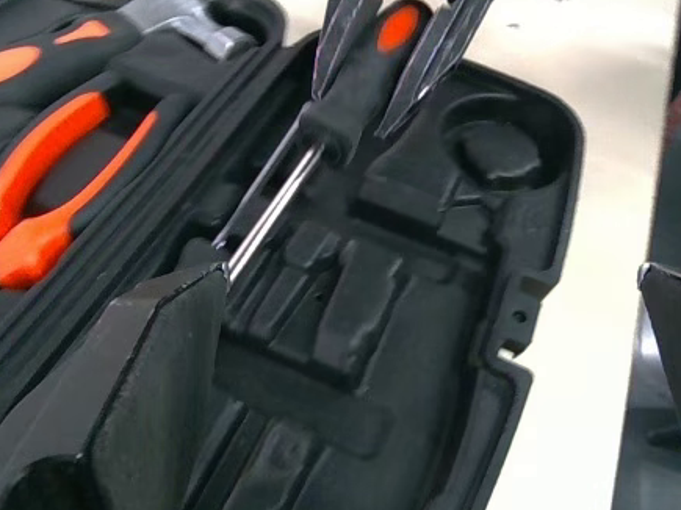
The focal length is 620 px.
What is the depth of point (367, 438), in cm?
21.0
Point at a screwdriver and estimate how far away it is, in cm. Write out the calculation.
Pixel: (332, 122)
Edge pixels: (296, 119), (350, 159)
Apparent size = √((350 − 296)² + (159 − 119)²) = 67 px
Actual size ≈ 2.6 cm
Distance = focal length × actual size ÷ apparent size = 620 × 2.6 ÷ 67 = 24.1 cm
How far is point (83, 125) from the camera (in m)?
0.26
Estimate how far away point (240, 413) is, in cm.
20.4
